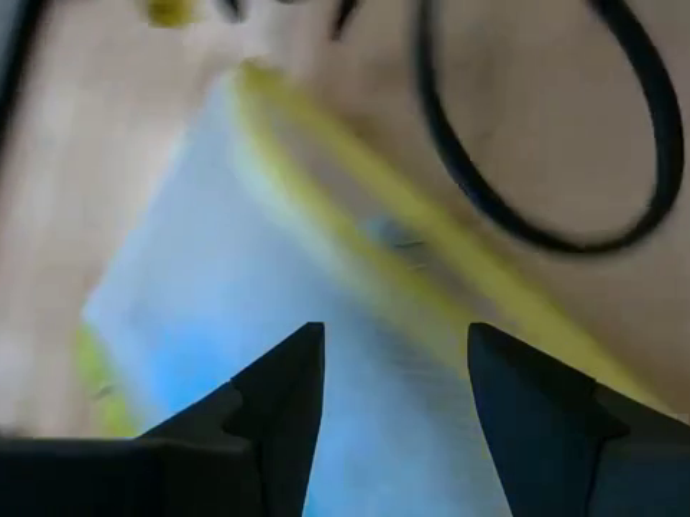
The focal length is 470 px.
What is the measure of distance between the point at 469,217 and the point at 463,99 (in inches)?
2.67

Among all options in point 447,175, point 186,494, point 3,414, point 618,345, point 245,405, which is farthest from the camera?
point 3,414

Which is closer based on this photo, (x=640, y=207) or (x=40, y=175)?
(x=640, y=207)

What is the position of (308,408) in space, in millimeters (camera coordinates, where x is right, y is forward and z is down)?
(-7, 86, 28)

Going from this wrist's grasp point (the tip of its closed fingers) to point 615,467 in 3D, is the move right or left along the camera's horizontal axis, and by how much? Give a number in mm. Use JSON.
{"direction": "right", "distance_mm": 20}

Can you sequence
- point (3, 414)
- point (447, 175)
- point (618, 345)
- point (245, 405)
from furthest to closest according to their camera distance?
point (3, 414)
point (447, 175)
point (618, 345)
point (245, 405)

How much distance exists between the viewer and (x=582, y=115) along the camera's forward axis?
0.711ft

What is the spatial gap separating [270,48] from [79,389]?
28.6cm

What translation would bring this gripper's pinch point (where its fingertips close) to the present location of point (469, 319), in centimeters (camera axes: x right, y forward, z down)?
(4.5, 10.9, 0.9)

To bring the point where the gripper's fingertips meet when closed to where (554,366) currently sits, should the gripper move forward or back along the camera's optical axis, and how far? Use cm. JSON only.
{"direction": "back", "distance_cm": 2.8}

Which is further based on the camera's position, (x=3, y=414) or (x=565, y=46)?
(x=3, y=414)

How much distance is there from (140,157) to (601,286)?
1.132ft

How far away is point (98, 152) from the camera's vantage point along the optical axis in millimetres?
412

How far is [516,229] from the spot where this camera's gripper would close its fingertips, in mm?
134

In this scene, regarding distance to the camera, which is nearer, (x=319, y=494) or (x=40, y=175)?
(x=319, y=494)

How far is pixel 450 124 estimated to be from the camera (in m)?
0.25

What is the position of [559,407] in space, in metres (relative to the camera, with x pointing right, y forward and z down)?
(0.032, 0.067, 0.022)

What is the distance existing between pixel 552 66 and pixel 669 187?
0.273 feet

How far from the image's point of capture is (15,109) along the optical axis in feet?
1.68

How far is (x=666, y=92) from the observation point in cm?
20.1

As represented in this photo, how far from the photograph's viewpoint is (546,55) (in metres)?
0.23

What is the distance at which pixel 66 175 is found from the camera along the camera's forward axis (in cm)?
42.9

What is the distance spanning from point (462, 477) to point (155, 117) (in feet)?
1.14

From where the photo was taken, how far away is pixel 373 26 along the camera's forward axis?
29.5 centimetres

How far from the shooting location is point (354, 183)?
0.27 meters

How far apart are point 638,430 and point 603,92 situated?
203 millimetres

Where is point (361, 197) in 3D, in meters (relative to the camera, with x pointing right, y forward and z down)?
(0.009, 0.264, -0.035)
